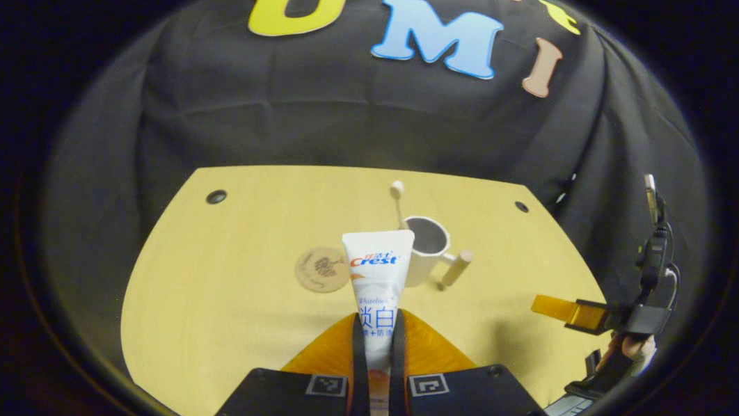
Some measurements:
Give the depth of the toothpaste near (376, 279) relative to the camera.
11.8 centimeters.
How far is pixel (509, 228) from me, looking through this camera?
50.5 centimeters.
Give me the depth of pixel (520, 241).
47.5 centimeters.
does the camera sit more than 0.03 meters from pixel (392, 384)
Yes.
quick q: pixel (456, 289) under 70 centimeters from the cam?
Yes.
